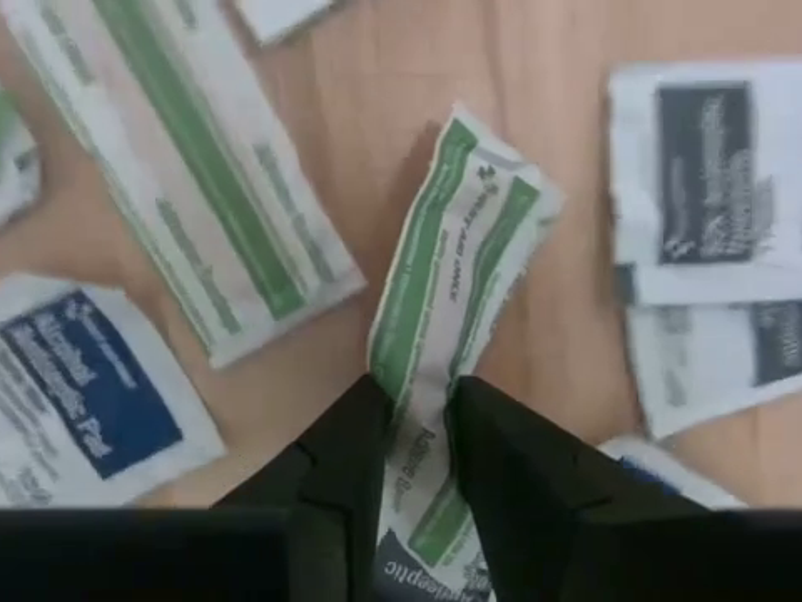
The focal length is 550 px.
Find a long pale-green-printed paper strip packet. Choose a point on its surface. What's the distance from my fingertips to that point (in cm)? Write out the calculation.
Where the fingertips would meet: at (425, 398), depth: about 10.9 cm
Long pale-green-printed paper strip packet: at (141, 66), depth: about 9.8 cm
Ahead = object depth - fingertip depth = 9.8 - 10.9 = -1.1 cm
Right of the fingertips: about -5.3 cm
Down from the fingertips: about -6.2 cm
Distance = sqrt(ahead^2 + right^2 + down^2) = sqrt((-1.1)^2 + (-5.3)^2 + (-6.2)^2) = 8.2 cm
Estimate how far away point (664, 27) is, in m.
0.106
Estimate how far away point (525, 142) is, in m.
0.107
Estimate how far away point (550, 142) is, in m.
0.108
